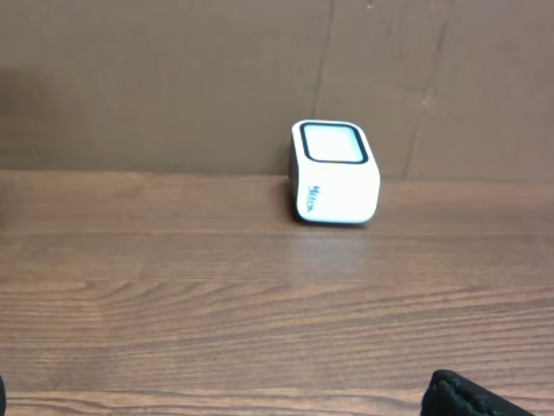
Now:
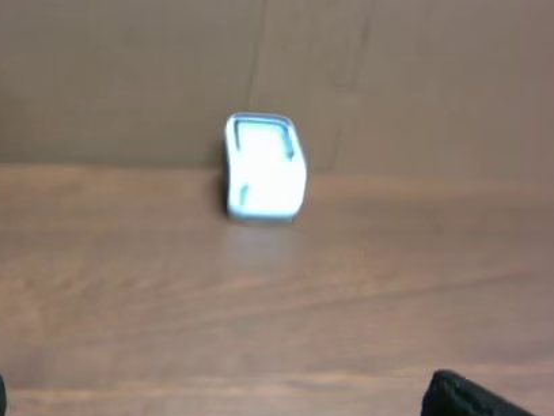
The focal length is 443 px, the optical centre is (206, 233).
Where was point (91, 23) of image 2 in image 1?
[156, 28]
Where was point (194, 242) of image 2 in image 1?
[260, 247]
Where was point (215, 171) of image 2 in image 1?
[282, 176]
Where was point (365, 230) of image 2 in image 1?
[448, 237]
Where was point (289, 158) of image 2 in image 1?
[361, 162]
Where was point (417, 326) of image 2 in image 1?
[518, 343]
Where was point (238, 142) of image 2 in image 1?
[306, 147]
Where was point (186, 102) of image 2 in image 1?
[250, 105]
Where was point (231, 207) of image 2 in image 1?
[299, 212]
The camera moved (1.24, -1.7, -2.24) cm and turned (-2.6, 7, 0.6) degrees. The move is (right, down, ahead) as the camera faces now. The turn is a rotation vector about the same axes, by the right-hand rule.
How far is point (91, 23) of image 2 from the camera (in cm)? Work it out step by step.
Match in image 1: (156, 28)
Lens distortion: small
Without the rotation = (156, 28) rotated by (2.6, -7, -0.6) degrees = (96, -1)
Parallax in y = -1 - 23 = -24 px
Pixels from centre = -1 - 233 = -234 px
Depth = (focal length · move down - pixels from centre · move ahead) / parallax = (443 · (-1.7) - (-234) · (-2.24)) / (-24) = (-753.1 - 524.16) / (-24) = -1277.26 / (-24) = 53.2 cm
